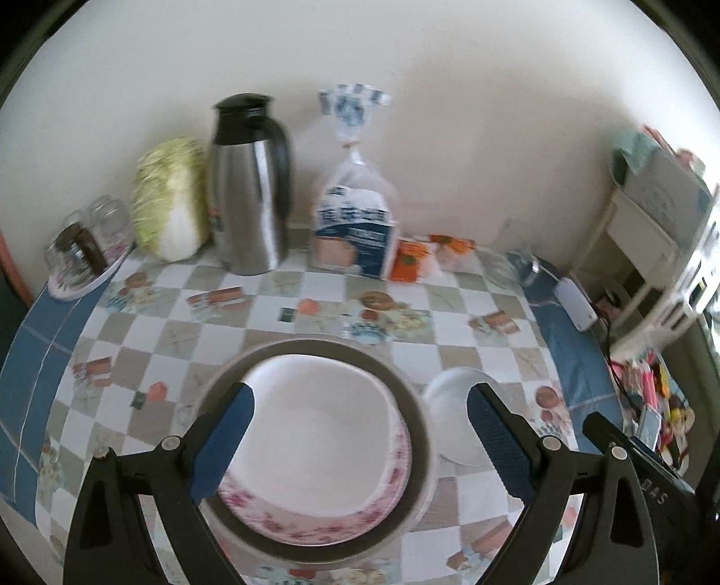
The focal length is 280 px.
camera distance: the spot at pixel x=231, y=441 less than the steel thermos @ x=248, y=189?
yes

What's the distance to the pink floral plate @ x=316, y=526 from the camera position?
182 millimetres

Compared with the spot at pixel x=563, y=213, is the separate white bowl @ x=450, y=404 closer to the camera?
yes

Which has the larger depth value, the dark-rimmed plate @ x=411, y=419 or the cabbage @ x=168, y=202?
the cabbage

Estimate how far from the lens the spot at pixel x=287, y=306 is.
392 millimetres

is the bread bag @ x=356, y=225 further away than 200 millimetres from cam
yes

depth from camera for the spot at pixel x=308, y=138
410 millimetres

